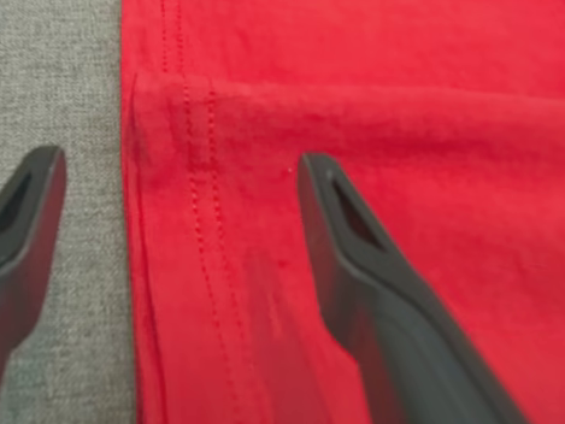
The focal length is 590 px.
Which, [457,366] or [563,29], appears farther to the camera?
[563,29]

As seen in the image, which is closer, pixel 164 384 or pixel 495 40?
pixel 164 384

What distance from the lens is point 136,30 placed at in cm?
14.3

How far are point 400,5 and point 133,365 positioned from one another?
0.407 ft

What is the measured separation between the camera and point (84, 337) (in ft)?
0.366

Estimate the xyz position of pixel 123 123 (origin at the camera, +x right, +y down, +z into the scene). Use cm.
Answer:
(-3.6, -2.0, 13.0)

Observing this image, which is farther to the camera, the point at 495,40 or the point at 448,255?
the point at 495,40

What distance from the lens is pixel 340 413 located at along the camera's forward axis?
0.387ft

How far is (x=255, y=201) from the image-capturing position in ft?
0.427

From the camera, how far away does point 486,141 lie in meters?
0.146

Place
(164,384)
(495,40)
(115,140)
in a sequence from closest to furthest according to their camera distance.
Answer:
(164,384) < (115,140) < (495,40)

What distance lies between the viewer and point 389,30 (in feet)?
0.549

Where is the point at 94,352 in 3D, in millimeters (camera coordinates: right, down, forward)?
(-36, 27, 111)

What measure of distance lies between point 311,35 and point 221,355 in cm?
9.0

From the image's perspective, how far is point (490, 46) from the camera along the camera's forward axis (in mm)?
173

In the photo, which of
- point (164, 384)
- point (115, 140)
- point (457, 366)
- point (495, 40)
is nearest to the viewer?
point (457, 366)

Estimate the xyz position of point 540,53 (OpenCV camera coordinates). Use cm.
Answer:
(7.1, -4.5, 17.6)

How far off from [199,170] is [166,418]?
0.051 metres

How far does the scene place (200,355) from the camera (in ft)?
0.366

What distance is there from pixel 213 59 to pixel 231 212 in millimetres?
44

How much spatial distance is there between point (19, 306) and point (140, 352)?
3.5 cm

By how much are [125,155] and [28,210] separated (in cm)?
4.5

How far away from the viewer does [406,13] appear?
172 mm
